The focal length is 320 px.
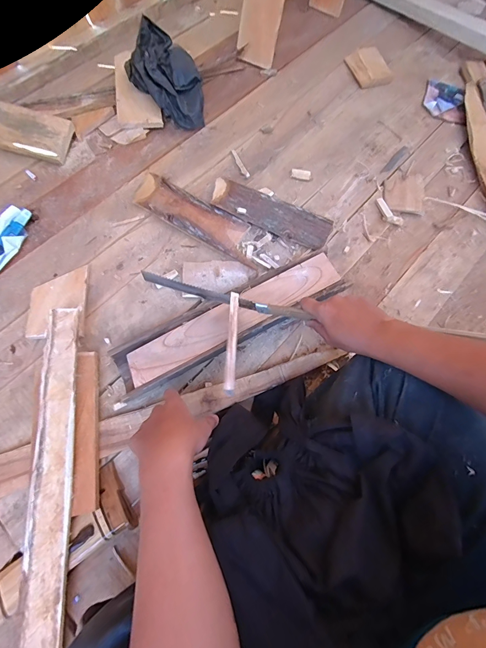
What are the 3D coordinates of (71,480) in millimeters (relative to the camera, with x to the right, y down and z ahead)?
(-245, 223, 463)

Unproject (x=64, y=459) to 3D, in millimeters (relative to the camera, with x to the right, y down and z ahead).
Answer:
(-257, 195, 467)

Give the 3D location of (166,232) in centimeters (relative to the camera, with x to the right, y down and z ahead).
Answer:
(-15.5, -18.6, 65.9)

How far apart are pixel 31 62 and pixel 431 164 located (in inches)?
37.92

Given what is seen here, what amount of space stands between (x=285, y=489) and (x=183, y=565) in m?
0.143

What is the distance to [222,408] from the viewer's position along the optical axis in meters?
0.520

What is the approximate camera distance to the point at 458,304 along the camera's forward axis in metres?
0.621

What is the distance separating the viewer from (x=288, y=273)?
0.567 metres

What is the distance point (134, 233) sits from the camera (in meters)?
0.657

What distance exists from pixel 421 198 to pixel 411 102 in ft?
0.980

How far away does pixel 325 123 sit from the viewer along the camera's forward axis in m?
0.774

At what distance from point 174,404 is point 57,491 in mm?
225

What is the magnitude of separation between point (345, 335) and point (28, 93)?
2.984ft

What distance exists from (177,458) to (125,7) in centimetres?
114.5

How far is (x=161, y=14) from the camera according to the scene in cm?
88.6

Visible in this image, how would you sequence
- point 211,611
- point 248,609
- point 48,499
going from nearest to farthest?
1. point 211,611
2. point 248,609
3. point 48,499

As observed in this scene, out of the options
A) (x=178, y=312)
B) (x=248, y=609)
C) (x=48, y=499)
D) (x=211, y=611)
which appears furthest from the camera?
(x=178, y=312)

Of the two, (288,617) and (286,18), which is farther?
(286,18)

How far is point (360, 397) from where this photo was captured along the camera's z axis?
1.292ft

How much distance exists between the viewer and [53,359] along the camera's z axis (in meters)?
0.501

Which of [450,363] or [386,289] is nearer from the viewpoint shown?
[450,363]

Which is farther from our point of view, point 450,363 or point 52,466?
point 52,466

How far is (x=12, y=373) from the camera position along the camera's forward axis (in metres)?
0.556
